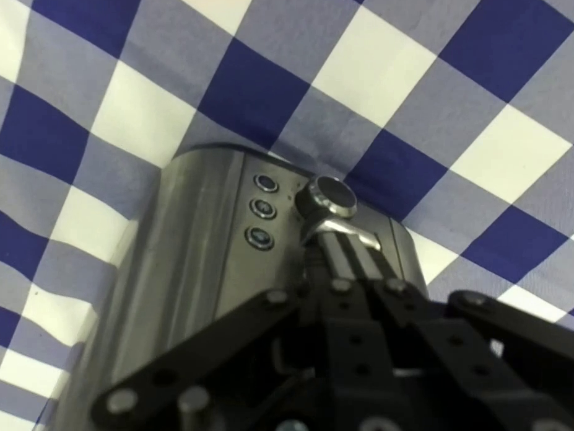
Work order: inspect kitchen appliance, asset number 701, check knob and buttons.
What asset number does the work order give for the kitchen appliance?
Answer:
701
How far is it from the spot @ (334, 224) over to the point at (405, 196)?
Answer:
87 mm
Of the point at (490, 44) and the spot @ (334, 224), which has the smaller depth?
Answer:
the spot @ (334, 224)
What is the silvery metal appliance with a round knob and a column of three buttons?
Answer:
A toaster
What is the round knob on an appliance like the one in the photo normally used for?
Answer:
Adjusting a setting
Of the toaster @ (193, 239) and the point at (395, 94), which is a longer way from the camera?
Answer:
the point at (395, 94)
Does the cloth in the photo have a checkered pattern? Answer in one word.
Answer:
Yes
